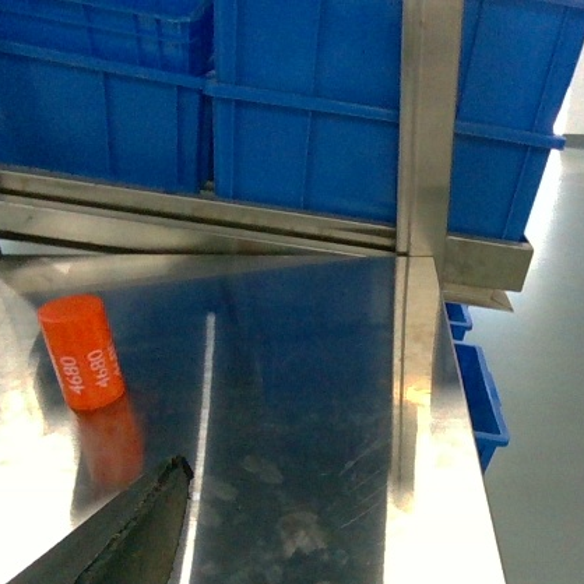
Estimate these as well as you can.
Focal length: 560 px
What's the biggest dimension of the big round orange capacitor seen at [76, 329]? about 3.7 inches
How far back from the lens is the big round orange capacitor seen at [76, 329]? about 16.6 inches
